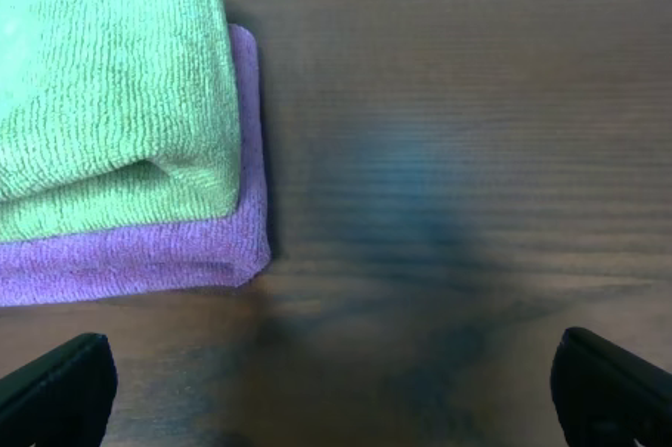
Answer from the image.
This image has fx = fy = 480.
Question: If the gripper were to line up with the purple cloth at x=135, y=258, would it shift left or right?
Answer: left

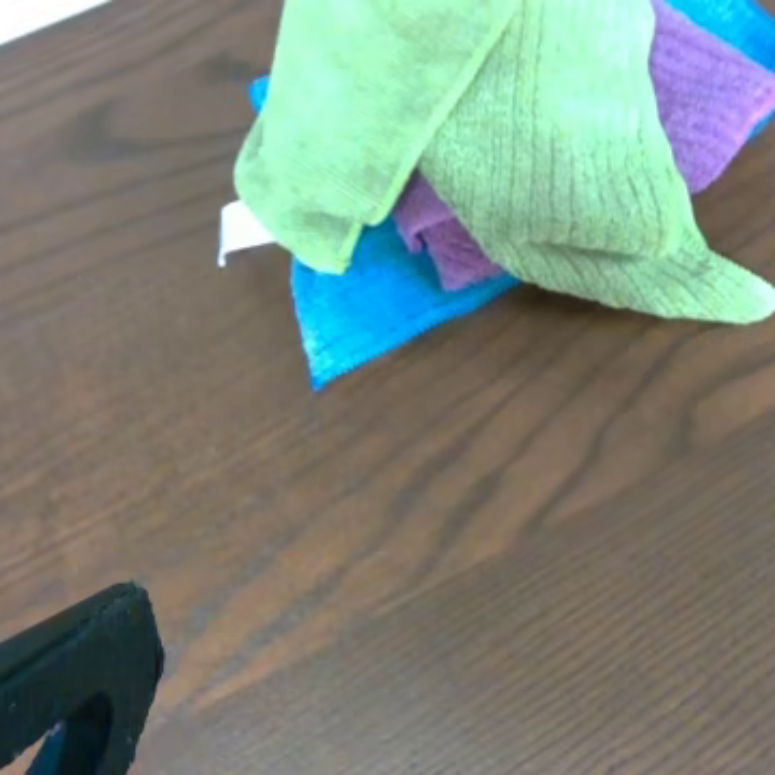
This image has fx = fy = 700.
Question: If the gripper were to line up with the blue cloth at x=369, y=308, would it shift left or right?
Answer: left

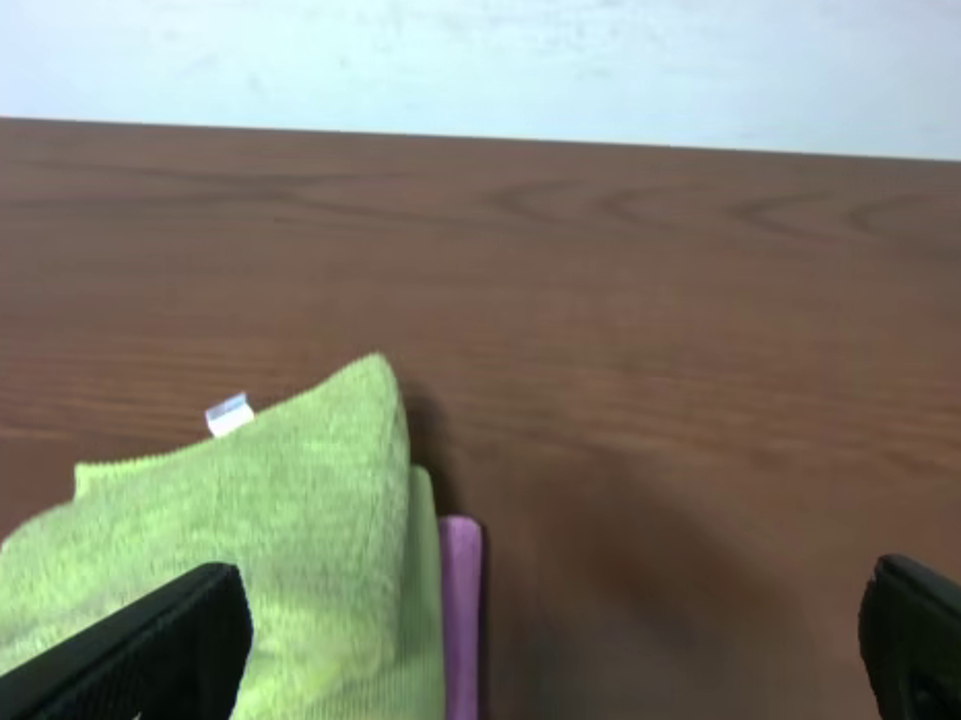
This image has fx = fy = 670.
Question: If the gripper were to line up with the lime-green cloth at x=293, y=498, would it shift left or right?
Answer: left

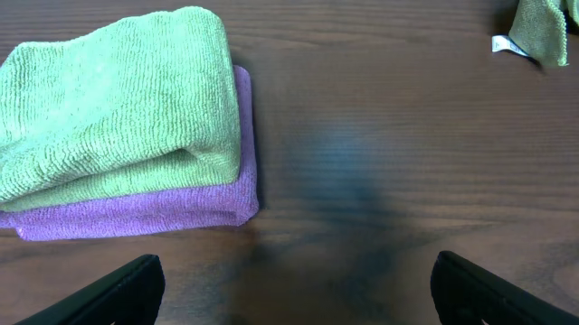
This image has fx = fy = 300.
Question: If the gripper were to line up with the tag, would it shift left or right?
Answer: right

